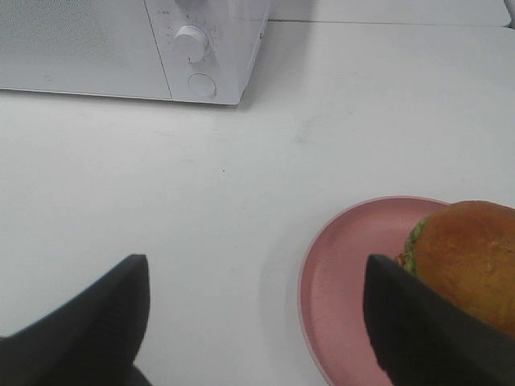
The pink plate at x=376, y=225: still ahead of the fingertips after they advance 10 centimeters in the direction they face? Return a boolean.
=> True
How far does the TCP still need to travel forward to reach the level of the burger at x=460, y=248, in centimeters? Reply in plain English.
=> The forward offset of the burger at x=460, y=248 from the gripper's fingertips along the gripper's pointing direction is 13.5 centimeters.
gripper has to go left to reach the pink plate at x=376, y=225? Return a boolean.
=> False
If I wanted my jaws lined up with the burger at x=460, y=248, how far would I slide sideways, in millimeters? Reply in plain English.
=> I need to move sideways to line up with the burger at x=460, y=248, and the move is 140 millimeters right.
